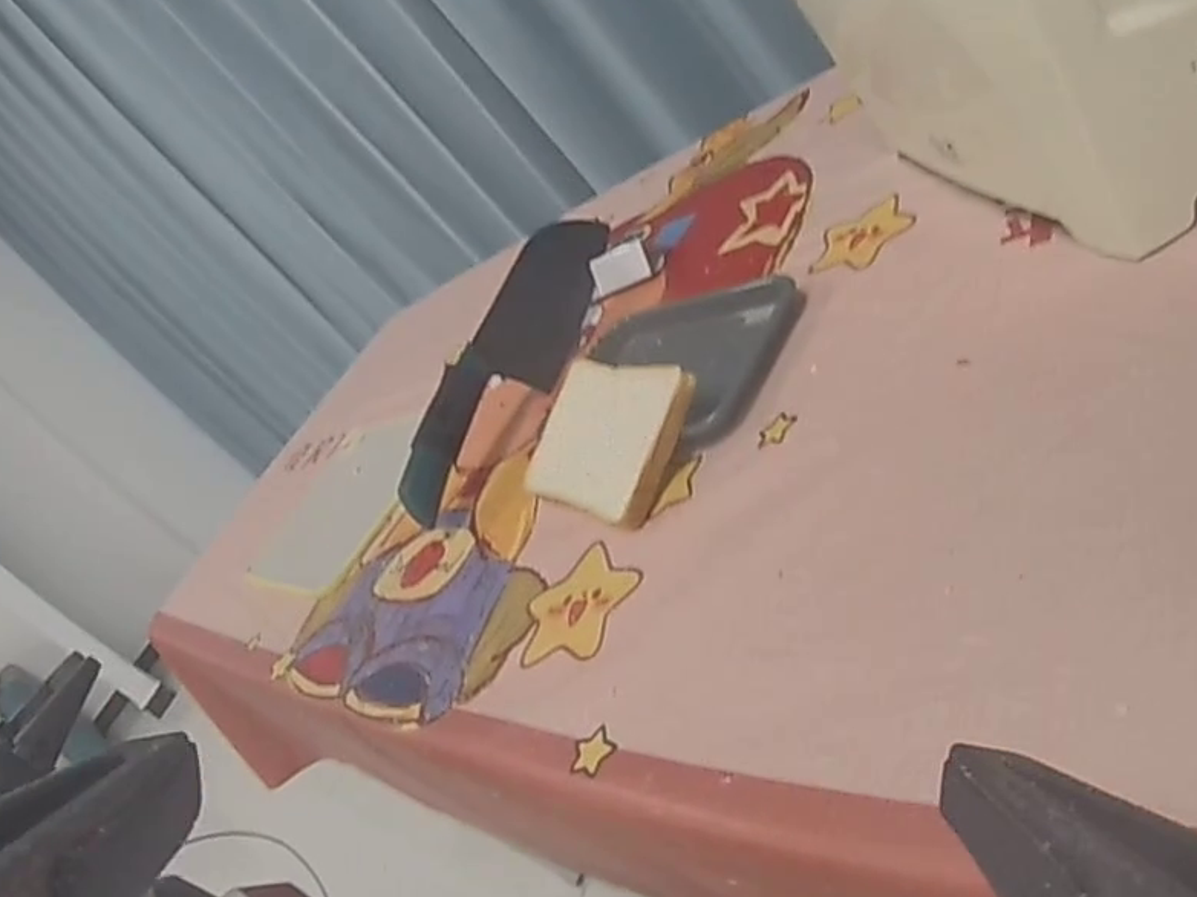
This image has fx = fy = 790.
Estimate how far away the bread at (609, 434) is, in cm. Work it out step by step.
Actual size ~ 7.6 cm
Edge pixels: (580, 512), (635, 365)
Size in the image = sqrt((635 - 580)**2 + (512 - 365)**2) = 157 px
Depth = focal length * actual size / size in the image = 790 * 7.6 / 157 = 38.2 cm
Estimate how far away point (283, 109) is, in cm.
176.3
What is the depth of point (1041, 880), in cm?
7.3
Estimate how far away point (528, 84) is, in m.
1.371
